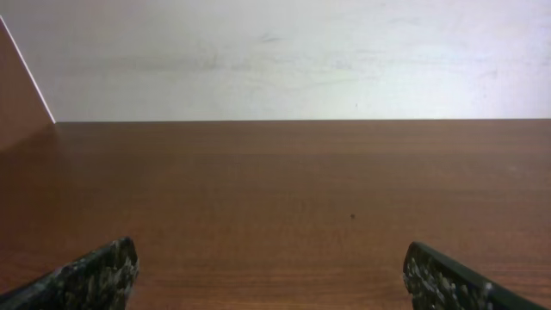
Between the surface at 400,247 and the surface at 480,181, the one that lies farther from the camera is the surface at 480,181.
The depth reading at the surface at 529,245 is 0.305 m.
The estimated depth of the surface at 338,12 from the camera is 0.513 m.
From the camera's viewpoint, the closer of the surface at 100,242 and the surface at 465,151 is the surface at 100,242.
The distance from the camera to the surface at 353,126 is 0.587 m.
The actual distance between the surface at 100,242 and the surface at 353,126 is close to 0.481 m.
